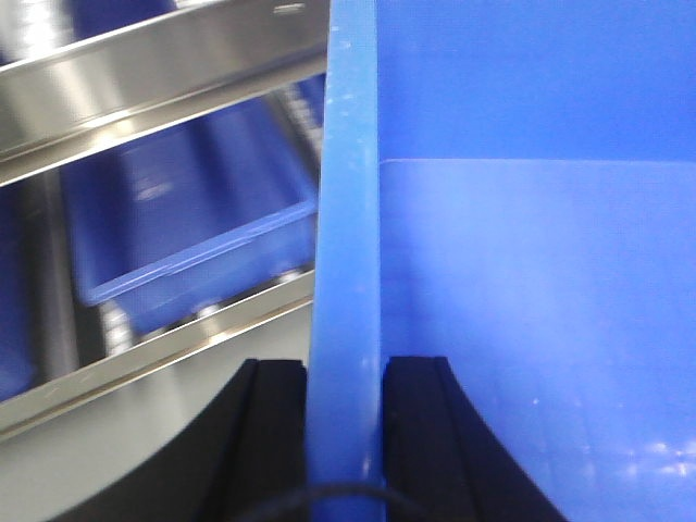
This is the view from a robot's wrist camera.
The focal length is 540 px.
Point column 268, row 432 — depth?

Around 0.089m

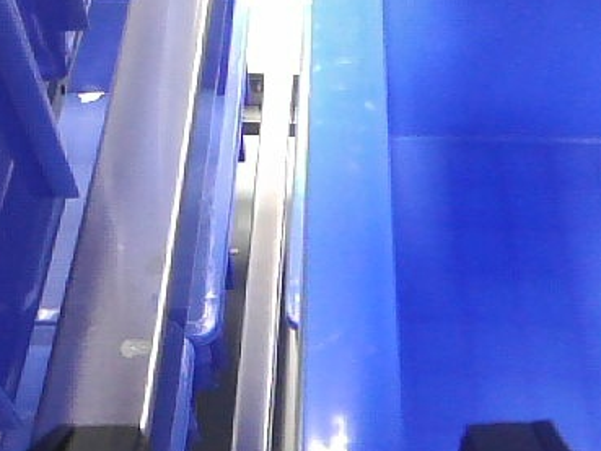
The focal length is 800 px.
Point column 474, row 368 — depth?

Around 0.305m

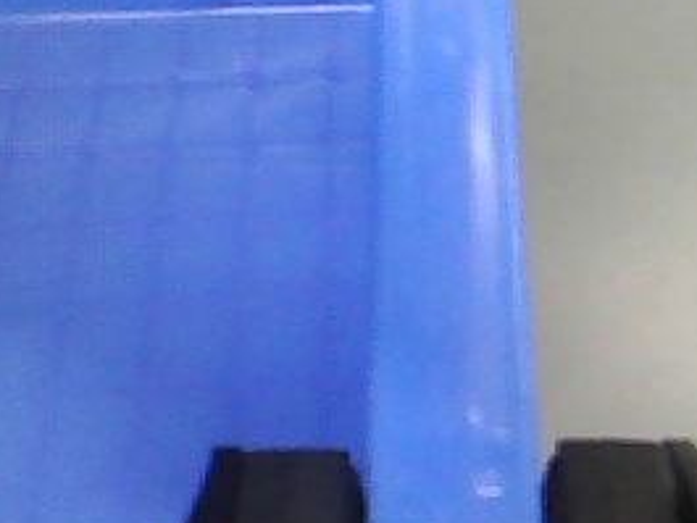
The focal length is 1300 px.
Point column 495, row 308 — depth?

Around 0.120m

